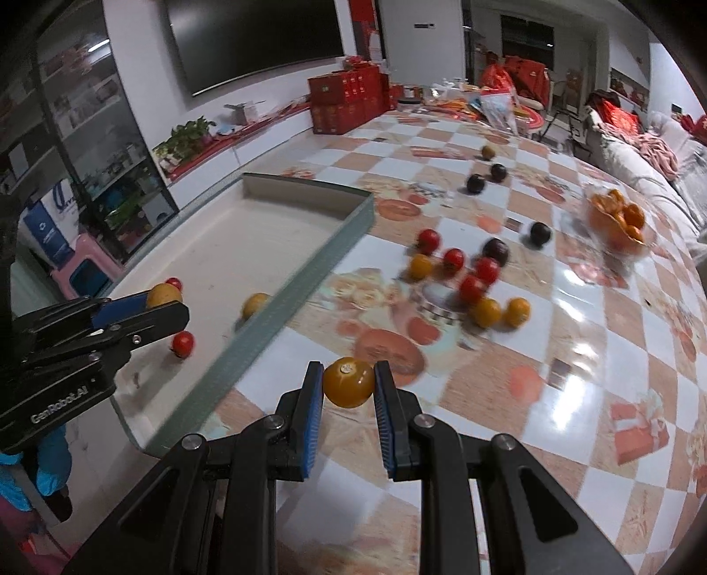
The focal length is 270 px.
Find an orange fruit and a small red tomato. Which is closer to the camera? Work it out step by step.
Orange fruit: at (349, 380), depth: about 10.7 cm
Small red tomato: at (182, 344), depth: about 17.9 cm
Compare the depths: 10.7 < 17.9
Closer: orange fruit
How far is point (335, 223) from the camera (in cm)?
27.5
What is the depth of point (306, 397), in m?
0.092
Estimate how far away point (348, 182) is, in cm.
33.6
